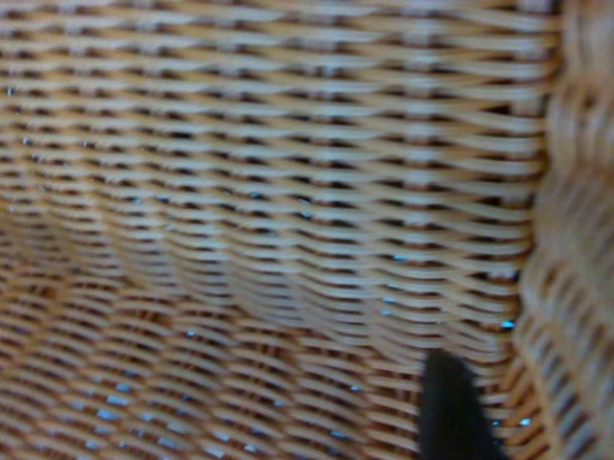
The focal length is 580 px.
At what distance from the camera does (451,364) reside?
0.117 metres

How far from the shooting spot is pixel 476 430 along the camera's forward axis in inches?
3.67

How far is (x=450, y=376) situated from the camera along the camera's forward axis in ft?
0.365

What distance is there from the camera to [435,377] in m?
0.112
